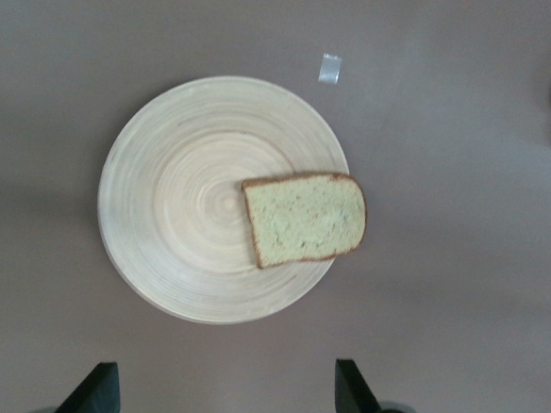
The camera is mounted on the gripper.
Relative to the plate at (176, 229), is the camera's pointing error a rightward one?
Yes

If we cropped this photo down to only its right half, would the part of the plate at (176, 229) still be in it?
No

